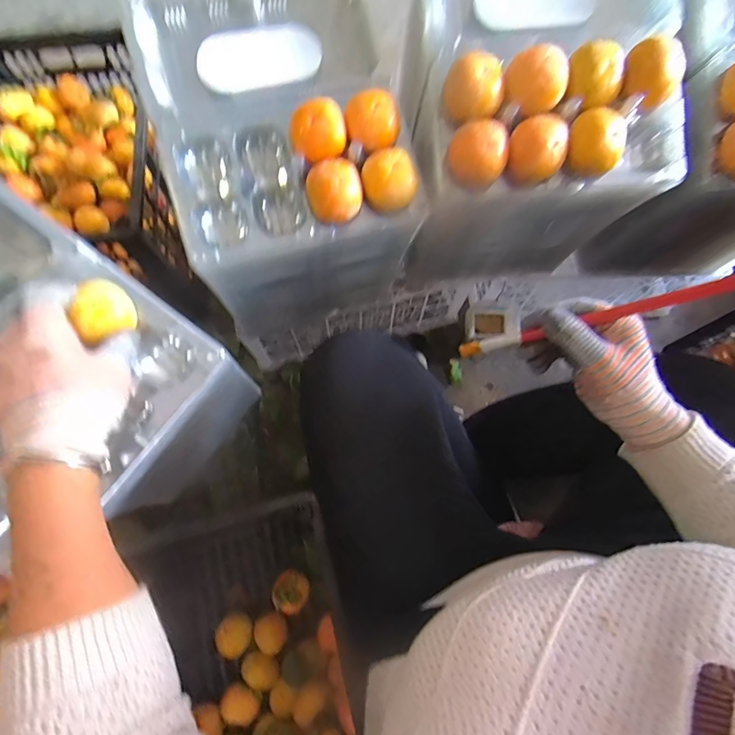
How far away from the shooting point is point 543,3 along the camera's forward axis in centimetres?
44.5

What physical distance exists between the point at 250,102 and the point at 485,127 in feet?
0.89

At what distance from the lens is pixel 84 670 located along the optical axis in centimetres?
22.1

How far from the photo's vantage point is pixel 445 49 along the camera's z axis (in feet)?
1.35

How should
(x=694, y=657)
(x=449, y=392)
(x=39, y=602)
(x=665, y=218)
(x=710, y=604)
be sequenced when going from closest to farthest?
1. (x=694, y=657)
2. (x=710, y=604)
3. (x=39, y=602)
4. (x=665, y=218)
5. (x=449, y=392)

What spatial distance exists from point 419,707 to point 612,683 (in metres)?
0.10

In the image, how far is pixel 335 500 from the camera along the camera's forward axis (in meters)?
0.46

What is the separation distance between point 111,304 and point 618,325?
0.42 m

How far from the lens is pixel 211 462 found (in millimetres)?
761

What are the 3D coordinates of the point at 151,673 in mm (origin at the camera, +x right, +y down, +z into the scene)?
(-136, 193, 244)

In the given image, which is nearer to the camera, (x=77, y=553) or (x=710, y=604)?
(x=710, y=604)

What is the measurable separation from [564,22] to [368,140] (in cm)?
28.0

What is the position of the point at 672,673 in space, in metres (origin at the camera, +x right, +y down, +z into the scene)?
(0.139, 0.139, 0.176)

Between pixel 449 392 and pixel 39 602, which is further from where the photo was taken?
pixel 449 392

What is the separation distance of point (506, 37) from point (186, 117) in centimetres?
36.3

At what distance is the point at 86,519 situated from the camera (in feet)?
0.83

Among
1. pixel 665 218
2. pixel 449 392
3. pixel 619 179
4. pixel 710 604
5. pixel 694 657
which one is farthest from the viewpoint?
pixel 449 392

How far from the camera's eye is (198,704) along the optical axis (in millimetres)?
614

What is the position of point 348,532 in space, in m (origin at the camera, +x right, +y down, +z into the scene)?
(-0.023, 0.196, 0.459)

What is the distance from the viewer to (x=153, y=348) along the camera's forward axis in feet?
1.26

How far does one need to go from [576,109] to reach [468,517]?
446mm

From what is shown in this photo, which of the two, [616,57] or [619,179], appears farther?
[619,179]

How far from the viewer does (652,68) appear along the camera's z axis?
39.6cm
